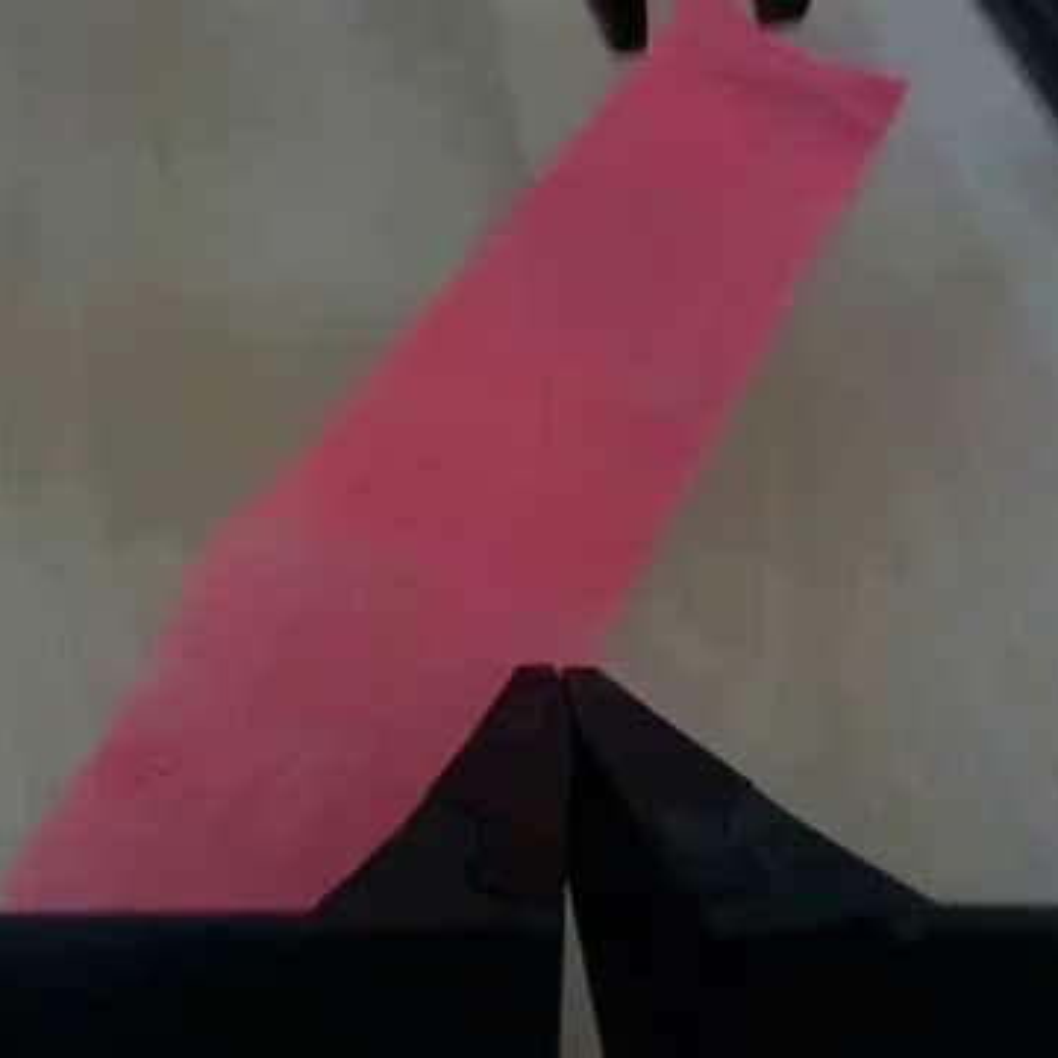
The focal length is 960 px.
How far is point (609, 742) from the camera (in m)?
0.08
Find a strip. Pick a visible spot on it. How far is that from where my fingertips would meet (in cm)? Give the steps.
Where the fingertips would meet: pixel (559, 704), depth ~ 11.0 cm
Strip: pixel (427, 562), depth ~ 12.9 cm
Ahead = object depth - fingertip depth = 12.9 - 11.0 = 1.9 cm
Right of the fingertips ~ -1.6 cm
Down from the fingertips ~ -1.6 cm
Straight-line distance = sqrt(ahead**2 + right**2 + down**2) = sqrt(1.9**2 + (-1.6)**2 + (-1.6)**2) = 3.0 cm
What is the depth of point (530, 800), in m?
0.07
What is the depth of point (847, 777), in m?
0.12
